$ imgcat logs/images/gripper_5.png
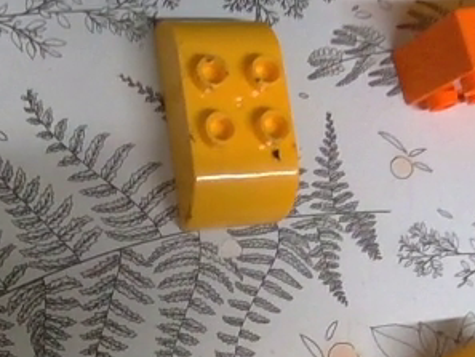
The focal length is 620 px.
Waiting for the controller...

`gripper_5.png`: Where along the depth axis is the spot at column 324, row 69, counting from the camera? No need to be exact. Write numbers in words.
Two hundred fifteen millimetres

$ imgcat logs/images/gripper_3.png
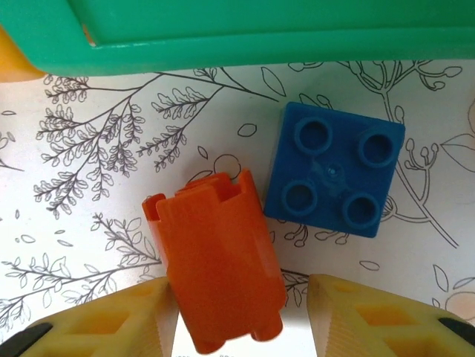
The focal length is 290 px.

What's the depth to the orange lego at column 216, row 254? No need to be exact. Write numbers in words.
Seventy-two millimetres

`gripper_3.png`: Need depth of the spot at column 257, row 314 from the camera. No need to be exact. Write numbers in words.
Seventy-four millimetres

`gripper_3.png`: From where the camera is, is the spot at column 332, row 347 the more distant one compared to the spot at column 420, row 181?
No

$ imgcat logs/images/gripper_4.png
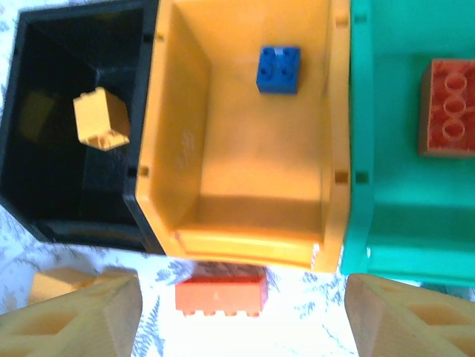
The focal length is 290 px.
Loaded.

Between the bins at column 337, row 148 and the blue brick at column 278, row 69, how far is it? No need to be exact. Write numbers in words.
One hundred two millimetres

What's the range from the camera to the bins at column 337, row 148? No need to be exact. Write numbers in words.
One hundred fifty-one millimetres

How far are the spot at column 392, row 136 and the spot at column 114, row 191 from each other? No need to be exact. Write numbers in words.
Two hundred thirty-nine millimetres

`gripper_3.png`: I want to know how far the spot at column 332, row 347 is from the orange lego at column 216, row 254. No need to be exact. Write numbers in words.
Thirty-seven millimetres

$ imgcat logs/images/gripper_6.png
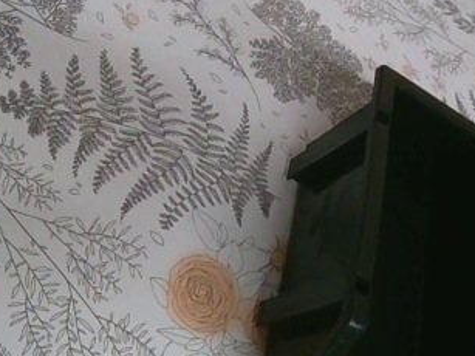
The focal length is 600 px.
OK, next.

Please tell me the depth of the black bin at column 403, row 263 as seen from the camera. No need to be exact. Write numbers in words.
Three hundred seventy-six millimetres

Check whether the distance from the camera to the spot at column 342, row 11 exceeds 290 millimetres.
Yes

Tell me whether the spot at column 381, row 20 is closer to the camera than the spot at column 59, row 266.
No

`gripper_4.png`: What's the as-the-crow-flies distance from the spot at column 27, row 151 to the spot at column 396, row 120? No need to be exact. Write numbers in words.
Two hundred eighty-two millimetres

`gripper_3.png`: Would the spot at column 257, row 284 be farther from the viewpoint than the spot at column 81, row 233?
No

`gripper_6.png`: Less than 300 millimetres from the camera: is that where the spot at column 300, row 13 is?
No

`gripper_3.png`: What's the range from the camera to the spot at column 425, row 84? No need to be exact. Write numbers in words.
Ninety millimetres

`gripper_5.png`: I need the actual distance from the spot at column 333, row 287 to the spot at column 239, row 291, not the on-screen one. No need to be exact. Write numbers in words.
Thirty-one millimetres

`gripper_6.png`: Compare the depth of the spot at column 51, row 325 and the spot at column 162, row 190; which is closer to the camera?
The spot at column 51, row 325

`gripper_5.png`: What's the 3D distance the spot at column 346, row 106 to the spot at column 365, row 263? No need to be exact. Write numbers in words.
Fifty-two millimetres

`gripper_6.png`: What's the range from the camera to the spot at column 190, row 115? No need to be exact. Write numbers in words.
Three hundred thirty-eight millimetres

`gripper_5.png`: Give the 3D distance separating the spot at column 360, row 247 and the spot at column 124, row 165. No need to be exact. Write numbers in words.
Eighty millimetres

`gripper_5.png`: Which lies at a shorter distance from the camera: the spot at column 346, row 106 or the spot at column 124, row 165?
The spot at column 124, row 165

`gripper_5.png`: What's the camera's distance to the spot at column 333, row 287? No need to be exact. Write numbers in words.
One hundred ninety-seven millimetres

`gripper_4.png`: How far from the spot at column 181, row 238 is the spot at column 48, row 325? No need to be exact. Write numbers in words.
One hundred twenty-seven millimetres

